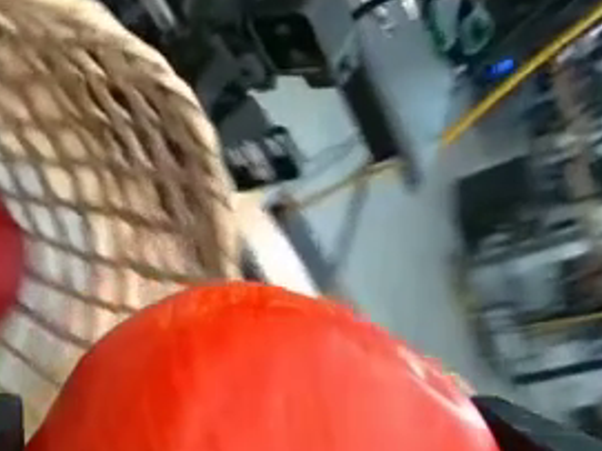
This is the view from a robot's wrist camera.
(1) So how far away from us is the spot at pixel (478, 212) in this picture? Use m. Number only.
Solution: 5.192
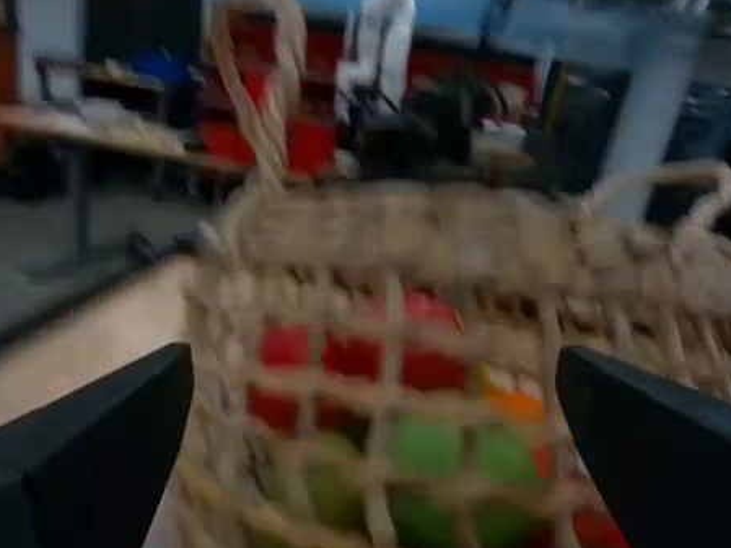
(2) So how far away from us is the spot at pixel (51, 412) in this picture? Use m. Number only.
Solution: 0.070
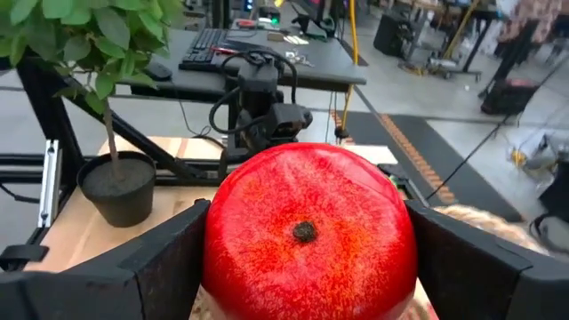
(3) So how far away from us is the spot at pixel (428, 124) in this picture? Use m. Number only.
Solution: 2.907
